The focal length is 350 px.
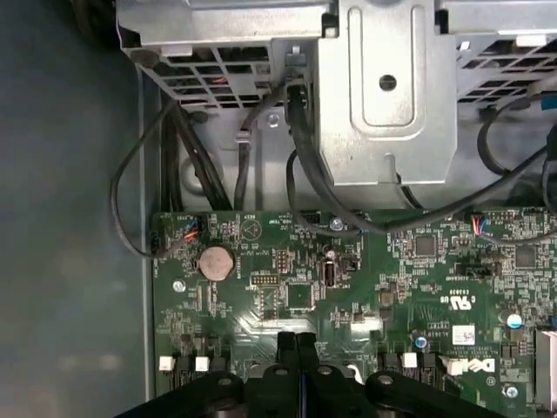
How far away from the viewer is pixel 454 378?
0.183 m

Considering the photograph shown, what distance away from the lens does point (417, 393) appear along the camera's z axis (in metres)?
0.099

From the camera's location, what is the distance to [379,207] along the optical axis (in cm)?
21.4

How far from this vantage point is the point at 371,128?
121 millimetres

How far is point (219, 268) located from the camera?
20.1cm

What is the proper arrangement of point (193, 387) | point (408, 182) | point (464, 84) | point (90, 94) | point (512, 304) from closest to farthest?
point (193, 387) < point (408, 182) < point (90, 94) < point (464, 84) < point (512, 304)

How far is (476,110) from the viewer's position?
0.214 meters

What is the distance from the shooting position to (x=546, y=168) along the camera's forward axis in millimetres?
190

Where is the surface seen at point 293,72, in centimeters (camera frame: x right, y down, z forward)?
(0.8, -6.2, 15.3)

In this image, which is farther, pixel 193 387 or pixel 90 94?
pixel 90 94

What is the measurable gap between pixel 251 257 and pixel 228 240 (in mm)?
17

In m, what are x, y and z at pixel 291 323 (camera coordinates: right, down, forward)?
(0.009, 0.066, 0.206)

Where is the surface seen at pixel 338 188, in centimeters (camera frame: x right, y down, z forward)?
(3.8, -1.5, 21.5)

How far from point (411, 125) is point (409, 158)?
0.46 inches

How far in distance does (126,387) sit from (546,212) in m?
0.254

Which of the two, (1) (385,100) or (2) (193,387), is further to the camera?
(1) (385,100)

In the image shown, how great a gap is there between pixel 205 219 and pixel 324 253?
73mm

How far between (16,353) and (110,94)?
118mm

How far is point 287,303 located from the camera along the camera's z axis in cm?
20.6

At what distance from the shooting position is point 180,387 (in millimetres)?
100

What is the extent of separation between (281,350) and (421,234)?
4.49 inches

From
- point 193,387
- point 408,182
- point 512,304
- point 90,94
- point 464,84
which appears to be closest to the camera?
point 193,387

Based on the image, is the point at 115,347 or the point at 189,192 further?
the point at 189,192
